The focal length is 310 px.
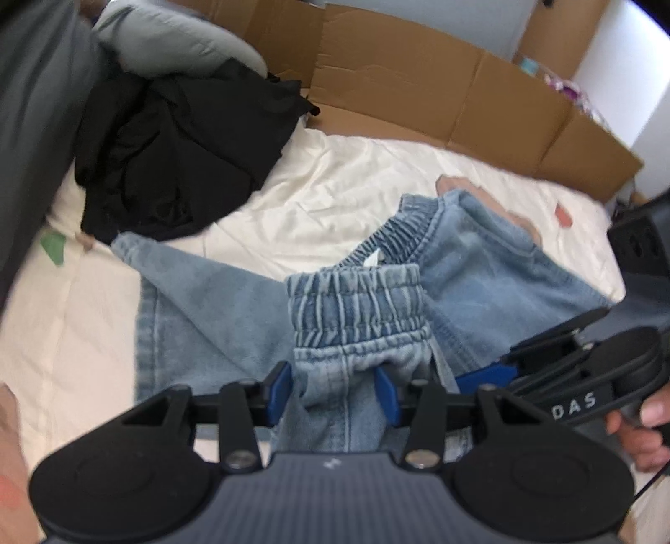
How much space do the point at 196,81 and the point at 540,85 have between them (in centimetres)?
54.0

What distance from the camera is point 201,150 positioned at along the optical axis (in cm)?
27.3

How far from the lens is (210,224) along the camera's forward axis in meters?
0.28

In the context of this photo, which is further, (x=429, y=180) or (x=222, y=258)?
(x=429, y=180)

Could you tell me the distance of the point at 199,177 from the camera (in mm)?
271

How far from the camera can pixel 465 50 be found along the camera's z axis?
0.37m

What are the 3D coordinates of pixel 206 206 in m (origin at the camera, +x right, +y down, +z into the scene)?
(-0.116, -0.080, 0.274)

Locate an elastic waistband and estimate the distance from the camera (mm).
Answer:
[356, 299], 143 mm

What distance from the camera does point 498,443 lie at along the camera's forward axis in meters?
0.06

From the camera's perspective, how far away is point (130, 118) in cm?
26.1

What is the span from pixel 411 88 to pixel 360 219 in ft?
1.06

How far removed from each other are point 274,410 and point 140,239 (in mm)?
190

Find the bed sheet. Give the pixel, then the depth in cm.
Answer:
(356, 185), 36.1 cm

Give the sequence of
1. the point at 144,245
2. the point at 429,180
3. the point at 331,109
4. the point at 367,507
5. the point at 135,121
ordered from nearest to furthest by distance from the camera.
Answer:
the point at 367,507, the point at 144,245, the point at 135,121, the point at 429,180, the point at 331,109

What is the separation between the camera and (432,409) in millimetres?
81

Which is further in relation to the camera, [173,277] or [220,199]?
[220,199]

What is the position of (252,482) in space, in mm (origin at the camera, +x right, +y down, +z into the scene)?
(-15, 37, 52)

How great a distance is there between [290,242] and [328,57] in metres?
0.39

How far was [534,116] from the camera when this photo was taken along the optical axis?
415 mm
